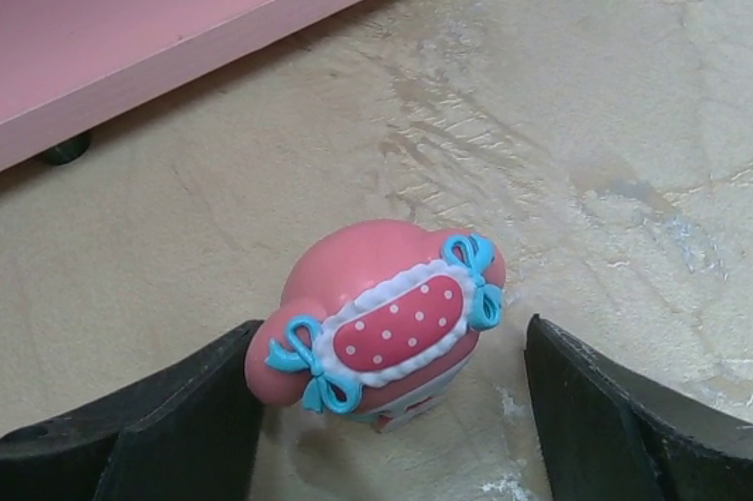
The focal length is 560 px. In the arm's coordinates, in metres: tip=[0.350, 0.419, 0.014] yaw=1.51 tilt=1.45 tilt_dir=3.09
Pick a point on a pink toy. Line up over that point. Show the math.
Pink toy: at (390, 302)
Going straight down, the gripper lands at: (394, 332)
Gap right in the image ≈ 0.002 m
Gap up in the image ≈ -0.017 m, ignoring height (the point only appears above the landing spot because of the viewpoint)
Image right, in the arm's axes = (cos(yaw), sin(yaw)) = (cos(1.51), sin(1.51)) = (0.061, 0.998)
Image up, in the arm's axes = (-sin(yaw), cos(yaw)) = (-0.998, 0.061)
Move = gap right × image right + gap up × image up = 0.002 × (0.061, 0.998) + (-0.017) × (-0.998, 0.061) = (0.017, 0.001) m
Target = tip + move = (0.350, 0.419) + (0.017, 0.001) = (0.367, 0.420) m
Distance to move = √(0.017² + 0.001²) = 0.017 m
Lined up before moving (within 0.02 m)? 0.017 < 0.02, so yes
